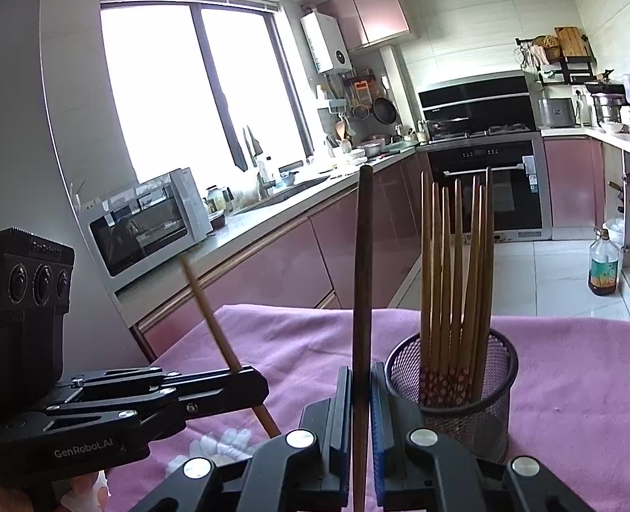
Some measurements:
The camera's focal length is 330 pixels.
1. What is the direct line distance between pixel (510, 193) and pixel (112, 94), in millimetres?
approx. 2359 millimetres
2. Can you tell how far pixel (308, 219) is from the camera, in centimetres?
approx. 119.0 centimetres
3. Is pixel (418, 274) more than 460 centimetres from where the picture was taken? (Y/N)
N
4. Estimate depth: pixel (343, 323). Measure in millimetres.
approx. 437 millimetres
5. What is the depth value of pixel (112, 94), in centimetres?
approx. 108.8 centimetres
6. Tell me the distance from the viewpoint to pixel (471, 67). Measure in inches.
approx. 84.4 inches
